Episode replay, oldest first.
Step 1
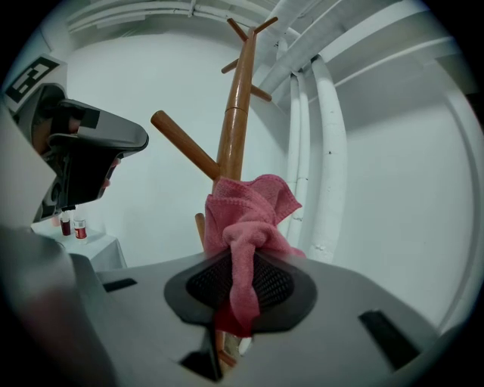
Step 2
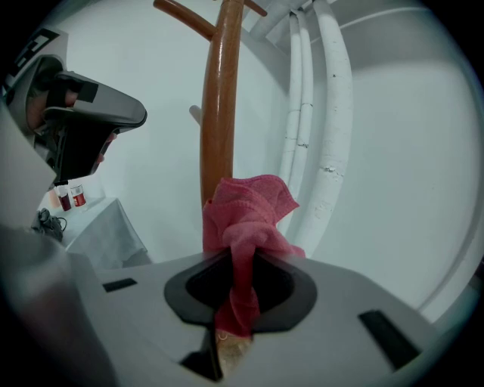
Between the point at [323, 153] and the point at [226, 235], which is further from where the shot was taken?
the point at [323, 153]

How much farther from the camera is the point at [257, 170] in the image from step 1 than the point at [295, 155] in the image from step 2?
33.2 cm

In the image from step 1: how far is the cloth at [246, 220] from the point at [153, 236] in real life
59.7 cm

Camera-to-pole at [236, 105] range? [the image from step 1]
13.1 cm

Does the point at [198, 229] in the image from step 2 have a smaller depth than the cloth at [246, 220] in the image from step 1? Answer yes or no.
no

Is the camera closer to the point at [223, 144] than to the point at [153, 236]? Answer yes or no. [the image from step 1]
yes

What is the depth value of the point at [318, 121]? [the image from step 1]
58.1 cm

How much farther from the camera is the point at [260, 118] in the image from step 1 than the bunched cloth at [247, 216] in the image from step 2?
62.7 cm

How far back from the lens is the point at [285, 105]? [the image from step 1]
78.5 cm

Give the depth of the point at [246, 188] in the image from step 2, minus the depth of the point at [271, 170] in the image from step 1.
-64.1 cm

